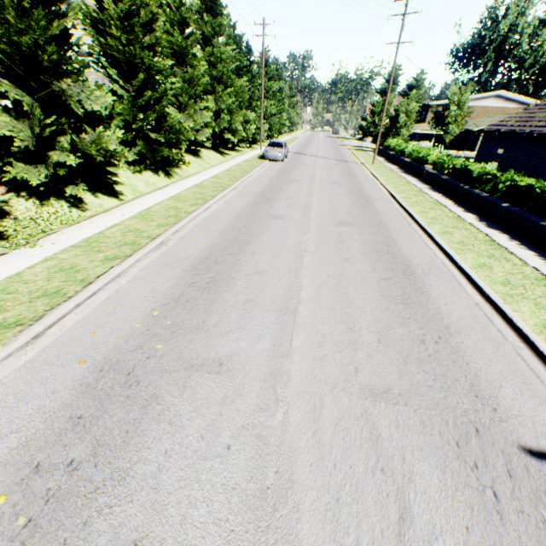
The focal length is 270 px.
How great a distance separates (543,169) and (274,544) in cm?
1858

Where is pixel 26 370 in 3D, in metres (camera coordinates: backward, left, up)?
(-4.10, 3.70, -1.47)

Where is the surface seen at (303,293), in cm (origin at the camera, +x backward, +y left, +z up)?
(-625, -69, -48)

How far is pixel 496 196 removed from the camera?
13.9 metres

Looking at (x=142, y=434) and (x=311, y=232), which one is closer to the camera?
(x=142, y=434)

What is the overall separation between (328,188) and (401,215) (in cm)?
524

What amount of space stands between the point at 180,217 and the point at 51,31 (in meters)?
6.26

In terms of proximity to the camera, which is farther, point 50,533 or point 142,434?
point 142,434

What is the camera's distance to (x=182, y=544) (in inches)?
98.8

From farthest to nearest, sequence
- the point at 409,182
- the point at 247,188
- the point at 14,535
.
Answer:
the point at 409,182, the point at 247,188, the point at 14,535

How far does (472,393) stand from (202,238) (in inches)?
301

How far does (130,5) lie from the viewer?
36.3 feet

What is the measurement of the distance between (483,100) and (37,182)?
62.0m

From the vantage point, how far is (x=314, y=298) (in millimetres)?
6125

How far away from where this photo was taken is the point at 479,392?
4148 millimetres

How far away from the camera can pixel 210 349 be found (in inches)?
183

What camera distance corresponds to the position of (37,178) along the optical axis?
8.58 m

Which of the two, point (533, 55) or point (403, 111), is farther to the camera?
point (533, 55)

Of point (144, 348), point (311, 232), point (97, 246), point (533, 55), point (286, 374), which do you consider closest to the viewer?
point (286, 374)

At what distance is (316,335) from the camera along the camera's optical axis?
5055mm

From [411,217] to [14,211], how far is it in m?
14.7

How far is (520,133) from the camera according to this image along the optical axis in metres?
14.8

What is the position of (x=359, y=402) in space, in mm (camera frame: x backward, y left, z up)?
(-3893, -1235, -1843)
